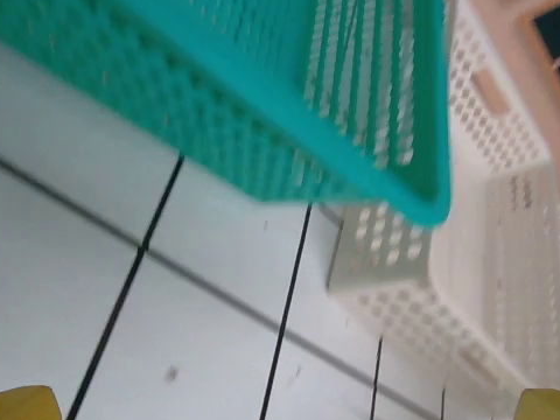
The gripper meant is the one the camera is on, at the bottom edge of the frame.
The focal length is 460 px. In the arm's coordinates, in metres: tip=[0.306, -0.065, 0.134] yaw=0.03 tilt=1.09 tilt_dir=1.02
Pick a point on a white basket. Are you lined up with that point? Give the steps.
White basket: pixel (475, 298)
Where the gripper would land, going straight down: (45, 412)
Offset right in the picture ~ 0.411 m
Offset up in the picture ~ 0.120 m
Picture right, in the arm's axes = (cos(yaw), sin(yaw)) = (cos(0.03), sin(0.03)) = (1.000, 0.030)
Picture up, in the arm's axes = (-sin(yaw), cos(yaw)) = (-0.030, 1.000)
Move = offset right * picture right + offset up * picture up = 0.411 * (1.000, 0.030) + 0.120 * (-0.030, 1.000) = (0.407, 0.132) m
Target = tip + move = (0.306, -0.065) + (0.407, 0.132) = (0.713, 0.067) m
Length of the move = sqrt(0.407**2 + 0.132**2) = 0.428 m
Lined up (within 0.02 m)? 0.428 >= 0.02, so no
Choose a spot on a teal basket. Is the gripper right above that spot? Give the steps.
Teal basket: pixel (301, 104)
Where the gripper would land, going straight down: (45, 412)
Offset right in the picture ~ 0.026 m
Offset up in the picture ~ 0.099 m
Picture right, in the arm's axes = (cos(yaw), sin(yaw)) = (cos(0.03), sin(0.03)) = (1.000, 0.030)
Picture up, in the arm's axes = (-sin(yaw), cos(yaw)) = (-0.030, 1.000)
Move = offset right * picture right + offset up * picture up = 0.026 * (1.000, 0.030) + 0.099 * (-0.030, 1.000) = (0.023, 0.100) m
Target = tip + move = (0.306, -0.065) + (0.023, 0.100) = (0.329, 0.035) m
Length of the move = sqrt(0.023**2 + 0.100**2) = 0.103 m
Lined up (within 0.02 m)? 0.103 >= 0.02, so no
